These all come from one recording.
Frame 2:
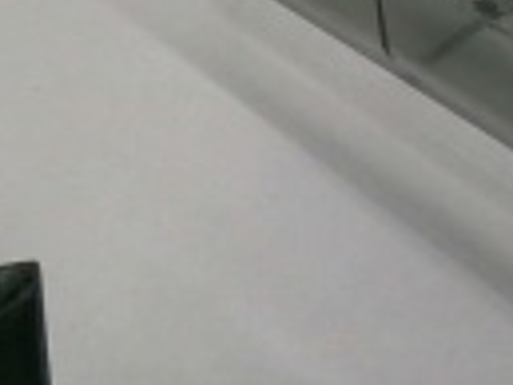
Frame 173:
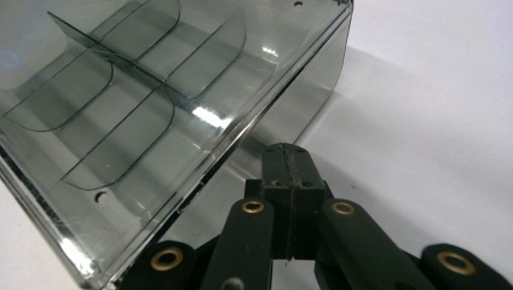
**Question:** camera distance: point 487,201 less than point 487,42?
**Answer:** Yep

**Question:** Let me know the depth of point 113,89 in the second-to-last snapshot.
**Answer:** The camera is separated from point 113,89 in the second-to-last snapshot by 205 mm.

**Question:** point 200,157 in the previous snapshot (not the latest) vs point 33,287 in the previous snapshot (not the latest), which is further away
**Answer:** In terms of distance to the camera, between point 200,157 in the previous snapshot (not the latest) and point 33,287 in the previous snapshot (not the latest) the larger belongs to point 200,157 in the previous snapshot (not the latest).

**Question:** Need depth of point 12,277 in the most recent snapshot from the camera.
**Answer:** The z-distance from the camera to point 12,277 in the most recent snapshot is 121 mm.

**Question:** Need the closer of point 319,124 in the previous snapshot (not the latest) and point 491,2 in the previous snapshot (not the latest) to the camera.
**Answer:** Comparing how far point 319,124 in the previous snapshot (not the latest) and point 491,2 in the previous snapshot (not the latest) are from the camera, the nearer is point 491,2 in the previous snapshot (not the latest).

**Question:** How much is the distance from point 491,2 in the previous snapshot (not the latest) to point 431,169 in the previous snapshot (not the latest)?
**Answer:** Between point 491,2 in the previous snapshot (not the latest) and point 431,169 in the previous snapshot (not the latest), the distance is 42 mm.

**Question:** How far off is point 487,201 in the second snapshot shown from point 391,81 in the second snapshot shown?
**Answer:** The distance from point 391,81 in the second snapshot shown to point 487,201 in the second snapshot shown is 68 mm.

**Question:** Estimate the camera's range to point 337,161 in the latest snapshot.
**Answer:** Point 337,161 in the latest snapshot lies at roughly 120 mm from the camera.

